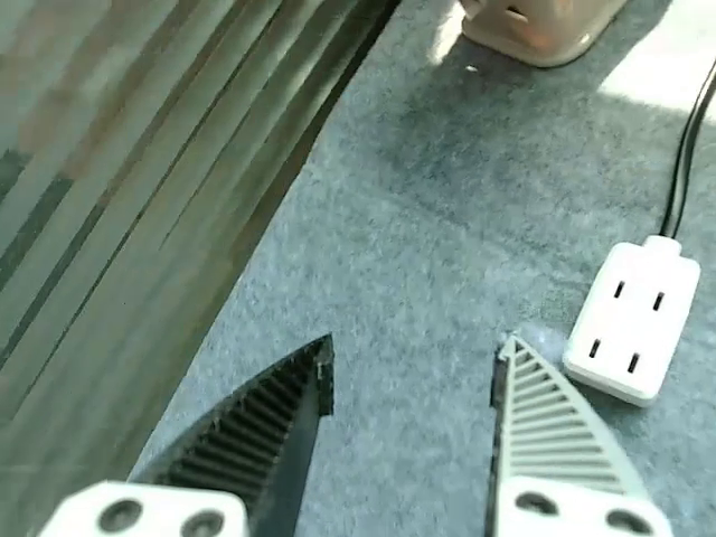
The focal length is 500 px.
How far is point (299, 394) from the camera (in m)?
0.111
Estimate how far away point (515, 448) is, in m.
0.086
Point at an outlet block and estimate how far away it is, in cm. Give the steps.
Pixel: (630, 323)
Edges: (603, 390), (666, 237)
Size in the image = sqrt((666 - 603)^2 + (390 - 237)^2) = 165 px
Real size: about 5.9 cm
Depth = focal length * real size / size in the image = 500 * 5.9 / 165 = 17.9 cm
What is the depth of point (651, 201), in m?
0.192
